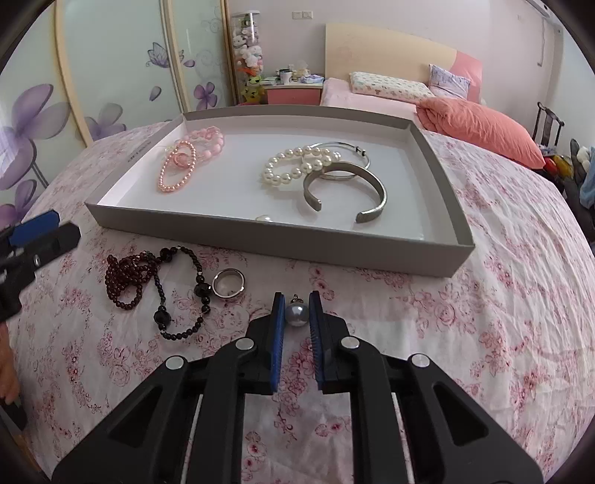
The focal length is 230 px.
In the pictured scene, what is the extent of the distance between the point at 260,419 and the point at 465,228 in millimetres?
160

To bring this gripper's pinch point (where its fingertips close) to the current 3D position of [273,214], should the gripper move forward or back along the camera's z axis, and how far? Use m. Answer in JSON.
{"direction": "forward", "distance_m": 0.041}

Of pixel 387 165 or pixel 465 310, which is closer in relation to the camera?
pixel 465 310

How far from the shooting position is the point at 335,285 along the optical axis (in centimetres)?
13.4

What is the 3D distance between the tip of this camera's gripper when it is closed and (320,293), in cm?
1.4

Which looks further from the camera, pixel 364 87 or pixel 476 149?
pixel 364 87

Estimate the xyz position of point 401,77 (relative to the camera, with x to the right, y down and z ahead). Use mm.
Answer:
(889, -1402, 1442)

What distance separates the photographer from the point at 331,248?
12.6cm

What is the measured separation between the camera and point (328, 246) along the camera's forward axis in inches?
4.93

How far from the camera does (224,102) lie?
1711mm

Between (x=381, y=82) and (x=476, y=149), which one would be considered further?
(x=381, y=82)

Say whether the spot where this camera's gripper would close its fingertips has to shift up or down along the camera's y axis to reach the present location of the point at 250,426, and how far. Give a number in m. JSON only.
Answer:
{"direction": "down", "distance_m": 0.053}

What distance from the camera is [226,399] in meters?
0.05

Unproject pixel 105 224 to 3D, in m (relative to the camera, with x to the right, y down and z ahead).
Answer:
(-0.186, -0.017, 0.165)

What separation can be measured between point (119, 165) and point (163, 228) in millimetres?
132

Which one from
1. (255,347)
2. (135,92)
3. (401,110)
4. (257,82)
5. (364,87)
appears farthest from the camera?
(257,82)

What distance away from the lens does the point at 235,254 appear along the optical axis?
0.15m

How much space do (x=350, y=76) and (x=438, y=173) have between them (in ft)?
6.03

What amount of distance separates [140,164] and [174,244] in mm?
150

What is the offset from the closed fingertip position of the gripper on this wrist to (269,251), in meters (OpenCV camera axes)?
(-0.018, -0.030, 0.012)

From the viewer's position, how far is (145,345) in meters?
0.11

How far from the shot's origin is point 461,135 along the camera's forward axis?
0.73 m

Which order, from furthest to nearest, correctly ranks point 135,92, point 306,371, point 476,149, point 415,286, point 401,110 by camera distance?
1. point 401,110
2. point 135,92
3. point 476,149
4. point 415,286
5. point 306,371

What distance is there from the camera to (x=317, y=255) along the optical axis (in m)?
0.14

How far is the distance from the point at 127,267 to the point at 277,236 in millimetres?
114

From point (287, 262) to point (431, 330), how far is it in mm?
99

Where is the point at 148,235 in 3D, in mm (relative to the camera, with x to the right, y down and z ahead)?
(-123, -5, 161)
